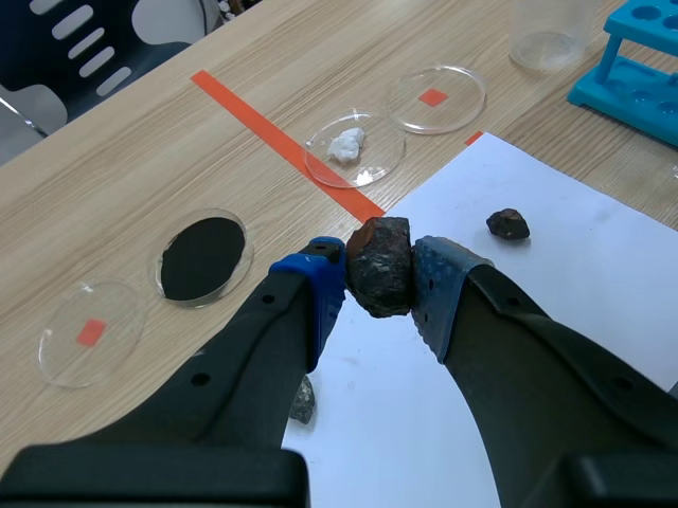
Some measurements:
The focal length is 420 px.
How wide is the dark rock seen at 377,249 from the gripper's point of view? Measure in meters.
0.021m, roughly.
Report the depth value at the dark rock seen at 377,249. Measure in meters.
The camera is 0.135m from the dark rock seen at 377,249.
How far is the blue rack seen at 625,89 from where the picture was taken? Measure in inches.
Depth: 13.2in.
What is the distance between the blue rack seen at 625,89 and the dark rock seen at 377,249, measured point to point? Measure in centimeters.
The distance is about 32.6cm.
